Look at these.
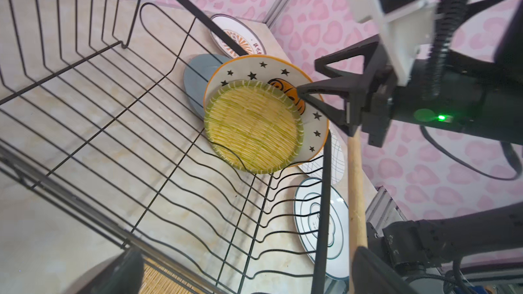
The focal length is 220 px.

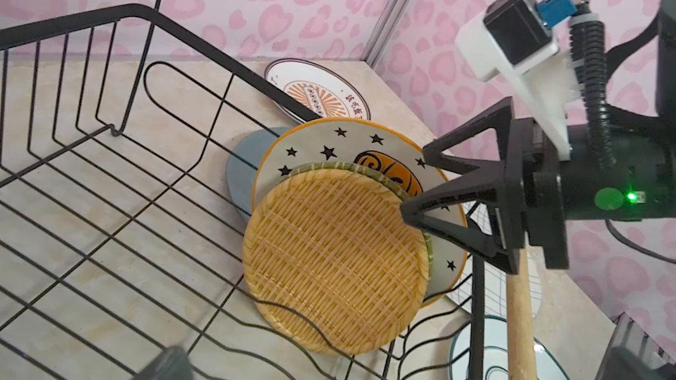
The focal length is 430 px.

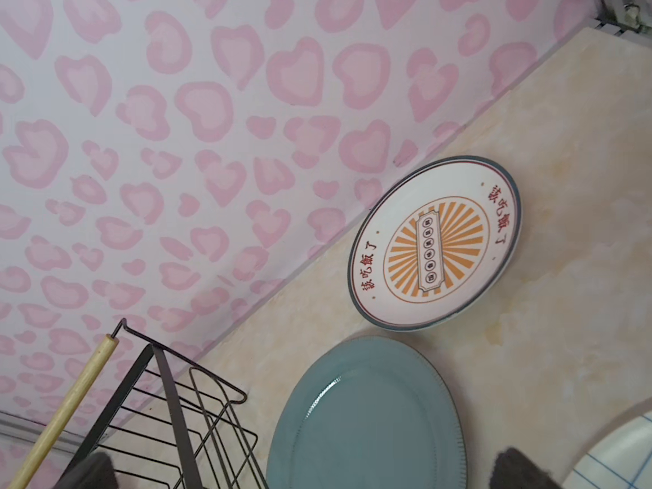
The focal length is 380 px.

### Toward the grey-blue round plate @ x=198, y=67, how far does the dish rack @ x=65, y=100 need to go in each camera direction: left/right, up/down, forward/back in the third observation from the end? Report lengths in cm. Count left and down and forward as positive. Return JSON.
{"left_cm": -15.5, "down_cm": -10.3, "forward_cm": 19.6}

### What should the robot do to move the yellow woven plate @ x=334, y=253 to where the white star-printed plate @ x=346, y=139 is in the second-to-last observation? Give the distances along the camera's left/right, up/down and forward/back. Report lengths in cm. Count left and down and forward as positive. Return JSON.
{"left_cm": -1.5, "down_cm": -10.4, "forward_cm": -2.1}

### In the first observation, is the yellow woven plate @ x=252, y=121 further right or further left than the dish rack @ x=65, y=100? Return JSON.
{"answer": "right"}

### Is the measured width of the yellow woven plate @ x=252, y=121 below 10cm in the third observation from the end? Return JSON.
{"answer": false}

